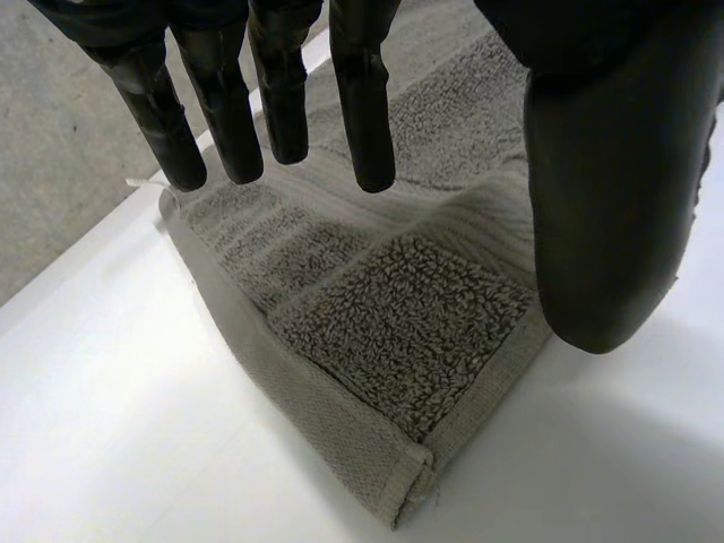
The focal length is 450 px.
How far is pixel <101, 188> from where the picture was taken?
581 millimeters

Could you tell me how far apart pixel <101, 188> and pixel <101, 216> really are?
37 millimeters

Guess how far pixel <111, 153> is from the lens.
577 millimeters

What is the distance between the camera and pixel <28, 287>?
536 millimeters

